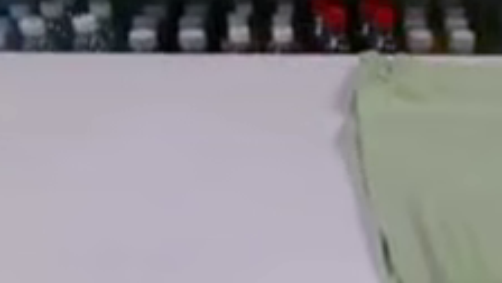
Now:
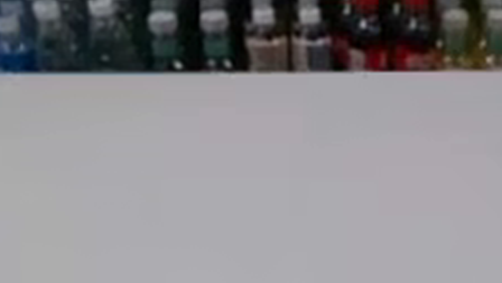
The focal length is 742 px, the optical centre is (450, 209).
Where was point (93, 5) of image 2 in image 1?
[76, 22]
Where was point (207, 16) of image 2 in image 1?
[185, 34]
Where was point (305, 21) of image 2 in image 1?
[279, 39]
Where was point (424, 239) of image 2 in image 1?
[352, 172]
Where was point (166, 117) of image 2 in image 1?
[137, 84]
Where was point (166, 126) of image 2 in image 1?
[137, 91]
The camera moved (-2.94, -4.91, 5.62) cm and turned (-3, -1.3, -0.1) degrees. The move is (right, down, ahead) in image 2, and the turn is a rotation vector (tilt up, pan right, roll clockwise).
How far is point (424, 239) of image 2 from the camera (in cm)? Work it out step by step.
Match in image 1: (352, 172)
Lens distortion: small
Corrected for the turn = (352, 172) rotated by (3, 1.3, 0.1) degrees = (369, 133)
Shift in y = 133 - 239 = -106 px
Pixels from centre = 133 - 209 = -76 px
Depth = (focal length * move down - pixels from centre * move ahead) / shift = (742 * (-4.91) - (-76) * 5.62) / (-106) = (-3643.22 - (-427.12)) / (-106) = -3216.1 / (-106) = 30.3 cm
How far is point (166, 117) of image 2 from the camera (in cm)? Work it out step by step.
Match in image 1: (137, 84)
Lens distortion: small
Corrected for the turn = (137, 84) rotated by (3, 1.3, 0.1) degrees = (154, 44)
Shift in y = 44 - 117 = -73 px
Pixels from centre = 44 - 209 = -165 px
Depth = (focal length * move down - pixels from centre * move ahead) / shift = (742 * (-4.91) - (-165) * 5.62) / (-73) = (-3643.22 - (-927.3)) / (-73) = -2715.92 / (-73) = 37.2 cm
